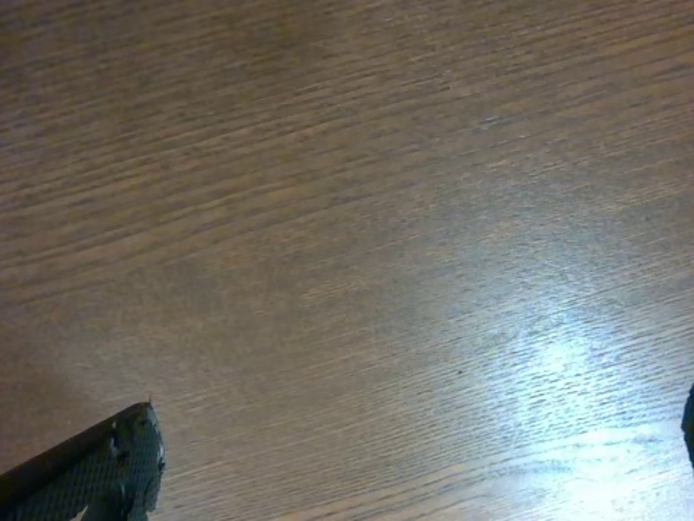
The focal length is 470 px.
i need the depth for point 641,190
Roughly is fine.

192 millimetres

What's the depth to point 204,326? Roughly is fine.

204 millimetres

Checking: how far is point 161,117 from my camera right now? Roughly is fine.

179 millimetres

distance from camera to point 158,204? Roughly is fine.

188 millimetres

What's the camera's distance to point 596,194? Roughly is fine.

192 millimetres

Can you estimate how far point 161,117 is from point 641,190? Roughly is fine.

198 millimetres

